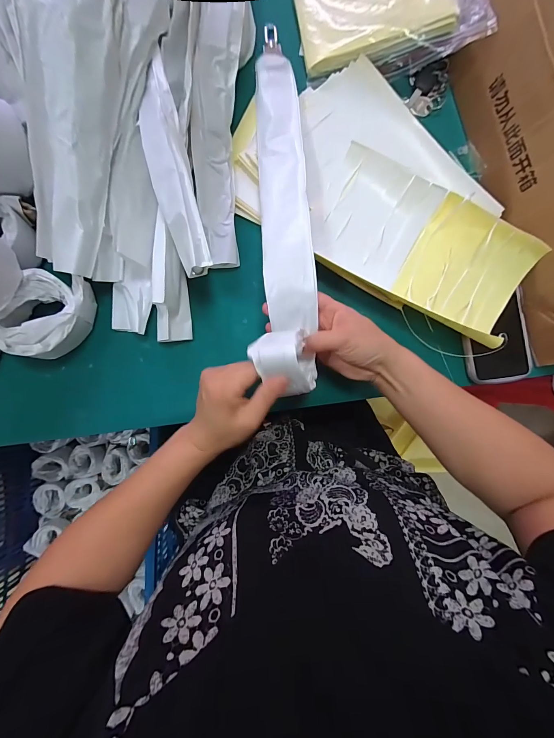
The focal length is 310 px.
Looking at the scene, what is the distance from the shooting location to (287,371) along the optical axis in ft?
0.917

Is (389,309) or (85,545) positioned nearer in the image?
(85,545)

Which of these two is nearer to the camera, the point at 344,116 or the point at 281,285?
the point at 281,285

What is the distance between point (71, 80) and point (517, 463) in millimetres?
554

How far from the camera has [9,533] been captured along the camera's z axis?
2.952ft

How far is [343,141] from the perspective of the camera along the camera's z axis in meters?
0.408

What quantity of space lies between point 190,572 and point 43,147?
0.415 meters

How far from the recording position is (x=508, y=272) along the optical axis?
393mm

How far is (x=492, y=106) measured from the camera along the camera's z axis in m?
0.398

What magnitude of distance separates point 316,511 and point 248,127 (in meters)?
0.470

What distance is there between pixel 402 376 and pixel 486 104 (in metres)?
0.388

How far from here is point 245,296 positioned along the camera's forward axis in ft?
1.302

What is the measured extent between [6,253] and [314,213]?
347 mm

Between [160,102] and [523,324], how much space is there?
501 millimetres

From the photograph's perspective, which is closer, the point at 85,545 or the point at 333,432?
the point at 85,545

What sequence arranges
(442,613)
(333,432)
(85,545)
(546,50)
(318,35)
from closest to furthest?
(442,613) → (85,545) → (546,50) → (318,35) → (333,432)

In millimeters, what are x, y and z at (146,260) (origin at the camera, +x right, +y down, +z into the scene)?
(-148, -123, 353)

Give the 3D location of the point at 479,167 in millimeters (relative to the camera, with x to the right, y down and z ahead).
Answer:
(279, -277, 425)

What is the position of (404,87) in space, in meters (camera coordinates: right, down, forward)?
(0.179, -0.394, 0.433)

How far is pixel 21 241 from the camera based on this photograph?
352 mm

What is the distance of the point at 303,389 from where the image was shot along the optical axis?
11.97 inches

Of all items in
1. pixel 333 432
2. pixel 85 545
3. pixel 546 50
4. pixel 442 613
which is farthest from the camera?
pixel 333 432

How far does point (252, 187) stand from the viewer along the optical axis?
0.405 metres
